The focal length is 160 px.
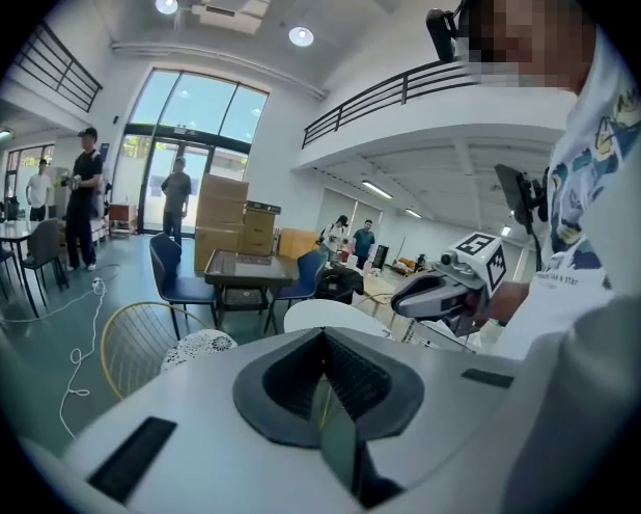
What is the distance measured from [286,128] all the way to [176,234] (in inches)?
152.38

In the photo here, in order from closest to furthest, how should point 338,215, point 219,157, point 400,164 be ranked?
point 400,164, point 219,157, point 338,215

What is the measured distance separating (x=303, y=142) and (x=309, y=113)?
40.50 inches

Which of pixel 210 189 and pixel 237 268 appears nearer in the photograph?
pixel 237 268

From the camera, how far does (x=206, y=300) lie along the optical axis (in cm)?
98.1

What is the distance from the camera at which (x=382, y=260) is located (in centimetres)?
587.2

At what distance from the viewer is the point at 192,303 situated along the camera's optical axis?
91.6 centimetres

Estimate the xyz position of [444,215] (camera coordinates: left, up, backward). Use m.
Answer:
(-4.224, 1.393, -4.442)

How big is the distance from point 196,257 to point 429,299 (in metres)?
2.863

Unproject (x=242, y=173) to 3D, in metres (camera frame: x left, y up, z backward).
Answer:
(2.141, 2.265, -3.716)

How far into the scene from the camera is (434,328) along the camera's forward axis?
1173 mm

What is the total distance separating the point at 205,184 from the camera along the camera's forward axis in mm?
2089

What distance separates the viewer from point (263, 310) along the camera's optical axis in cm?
174.1

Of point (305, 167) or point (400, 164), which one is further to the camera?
point (305, 167)

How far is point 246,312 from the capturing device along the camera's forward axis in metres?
1.623

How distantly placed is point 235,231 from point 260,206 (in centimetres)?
64.9

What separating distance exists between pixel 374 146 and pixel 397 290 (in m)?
2.461

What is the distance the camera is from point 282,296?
4.415ft

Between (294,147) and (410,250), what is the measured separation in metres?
5.536

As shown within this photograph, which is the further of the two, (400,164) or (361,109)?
(400,164)

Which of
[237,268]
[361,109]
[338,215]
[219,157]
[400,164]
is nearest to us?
[237,268]

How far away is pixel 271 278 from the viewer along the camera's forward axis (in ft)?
3.631

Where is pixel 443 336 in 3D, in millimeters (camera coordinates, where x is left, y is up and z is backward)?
(-1086, -715, -1101)
